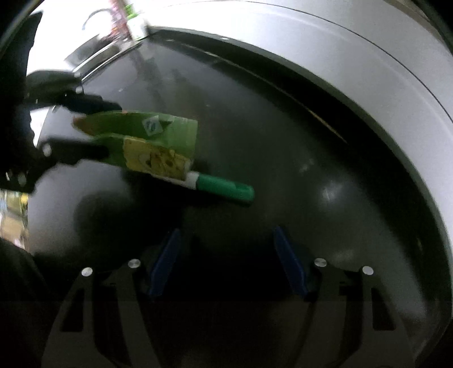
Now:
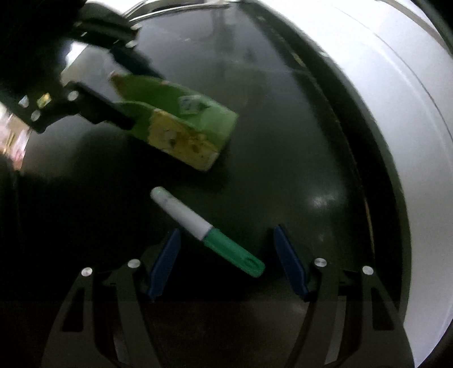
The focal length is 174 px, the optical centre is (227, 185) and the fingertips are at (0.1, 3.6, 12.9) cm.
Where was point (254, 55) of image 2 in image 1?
[179, 71]
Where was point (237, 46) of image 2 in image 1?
[162, 73]
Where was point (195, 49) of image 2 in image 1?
[132, 92]
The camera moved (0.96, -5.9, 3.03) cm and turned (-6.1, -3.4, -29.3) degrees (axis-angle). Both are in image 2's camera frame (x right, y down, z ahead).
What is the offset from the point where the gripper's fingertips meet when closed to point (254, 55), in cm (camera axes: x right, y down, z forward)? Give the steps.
Same point in image 1: (179, 71)
Lens distortion: too large to triangulate
Depth ~ 20.1 cm
Right of the camera ~ 4.0 cm
Down from the camera ~ -19.3 cm
Offset = (right, down, depth) - fingertips = (4.0, -19.3, 20.1) - (0.1, 3.6, 12.9) = (3.9, -22.9, 7.2) cm
If I closed now, would that point be between the fingertips? no
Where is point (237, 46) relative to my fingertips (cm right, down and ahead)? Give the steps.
Same point in image 1: (162, 73)
Lens distortion: too large to triangulate
Depth ~ 20.9 cm
Right of the camera ~ 1.5 cm
Down from the camera ~ -22.0 cm
Offset = (right, down, depth) - fingertips = (1.5, -22.0, 20.9) - (0.1, 3.6, 12.9) = (1.4, -25.6, 8.0) cm
If I closed now, would that point be between the fingertips? no
